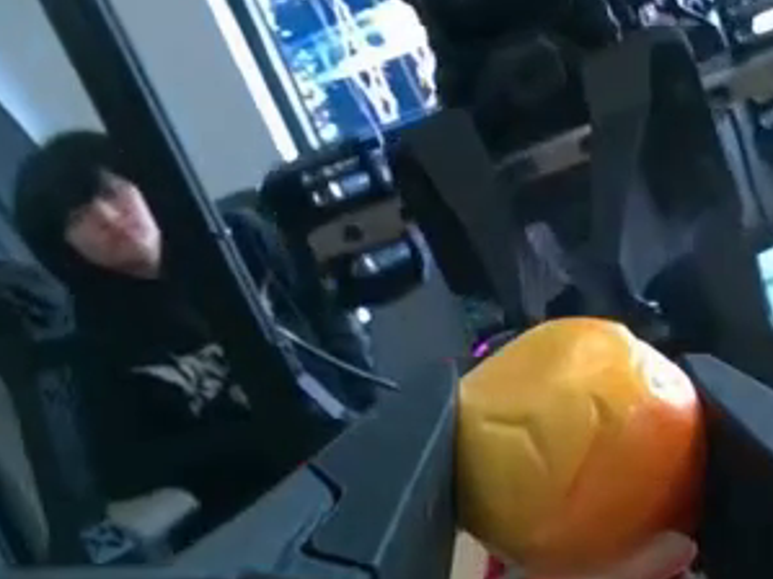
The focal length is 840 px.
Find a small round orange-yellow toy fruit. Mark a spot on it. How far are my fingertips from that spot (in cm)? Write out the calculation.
Where the fingertips would meet: pixel (581, 385), depth ≈ 10.9 cm
Small round orange-yellow toy fruit: pixel (577, 427), depth ≈ 8.8 cm
Forward = object depth − fingertip depth = 8.8 − 10.9 = -2.1 cm
Right of the fingertips ≈ -0.2 cm
Down from the fingertips ≈ 0.1 cm
Straight-line distance = √(forward² + right² + down²) = √((-2.1)² + (-0.2)² + 0.1²) = 2.1 cm
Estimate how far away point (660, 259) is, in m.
0.217
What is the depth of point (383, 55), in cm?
354.9
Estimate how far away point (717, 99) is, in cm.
24.2
